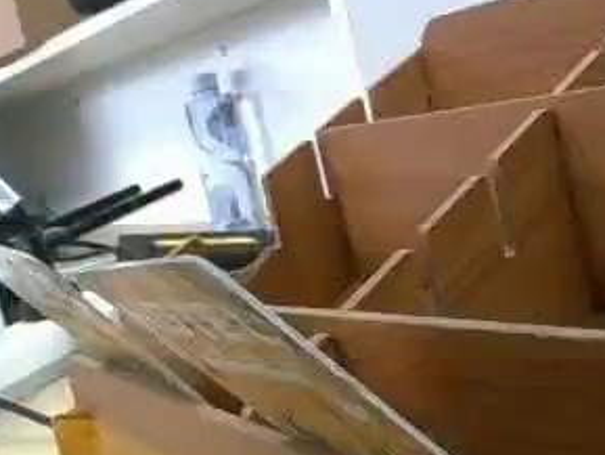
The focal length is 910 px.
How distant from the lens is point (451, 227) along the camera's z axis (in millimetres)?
192

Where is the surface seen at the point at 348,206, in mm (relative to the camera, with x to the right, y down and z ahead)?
(15, -7, 291)

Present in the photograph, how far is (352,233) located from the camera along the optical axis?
0.293 metres

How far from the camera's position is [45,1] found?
965 millimetres

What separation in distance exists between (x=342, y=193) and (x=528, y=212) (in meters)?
0.096

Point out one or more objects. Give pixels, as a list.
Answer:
- card (248,357)

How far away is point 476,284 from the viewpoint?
0.644 feet

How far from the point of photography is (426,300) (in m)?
0.189

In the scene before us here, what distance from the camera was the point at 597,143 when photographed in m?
0.200

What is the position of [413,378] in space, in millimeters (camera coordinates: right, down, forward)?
(19, 26, 156)

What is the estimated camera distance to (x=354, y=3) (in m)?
0.575

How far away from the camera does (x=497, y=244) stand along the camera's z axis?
19.9 cm
